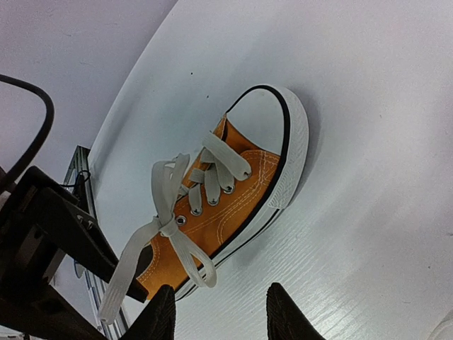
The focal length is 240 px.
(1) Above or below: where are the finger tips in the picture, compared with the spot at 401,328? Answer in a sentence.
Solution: In the picture, the finger tips are above the spot at 401,328.
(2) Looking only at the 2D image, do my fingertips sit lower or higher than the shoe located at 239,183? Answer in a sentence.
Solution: The fingertips are lower in the 2D image.
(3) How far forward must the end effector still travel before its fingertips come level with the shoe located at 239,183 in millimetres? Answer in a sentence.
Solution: The axial distance from the jaws to the shoe located at 239,183 is 91 millimetres.
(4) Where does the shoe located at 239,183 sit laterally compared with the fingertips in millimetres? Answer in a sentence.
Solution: The off-center distance of the shoe located at 239,183 from the gripper centerline is 11 millimetres right.
